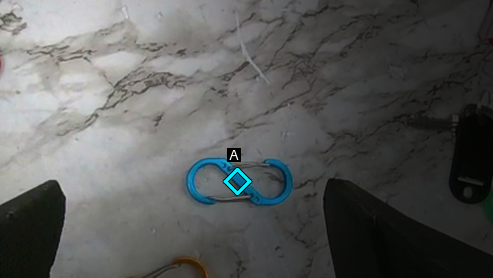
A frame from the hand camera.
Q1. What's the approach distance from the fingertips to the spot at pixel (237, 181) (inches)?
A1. 1.9 inches.

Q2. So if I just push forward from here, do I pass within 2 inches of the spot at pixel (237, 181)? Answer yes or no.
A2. No.

